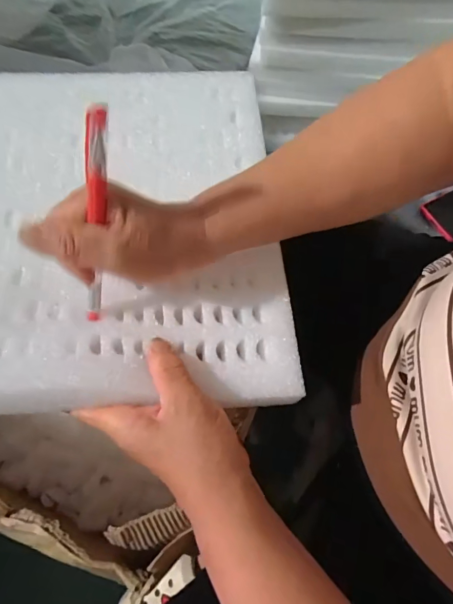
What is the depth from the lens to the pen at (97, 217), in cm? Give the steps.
Edges: (96, 104), (96, 320)
Physical size across the view ~ 13.5 cm
Size in pixels = 320 - 104 = 216 px
Focal length ~ 410 px
Distance from the camera = focal length * physical size / size in pixels = 410 * 13.5 / 216 = 25.6 cm
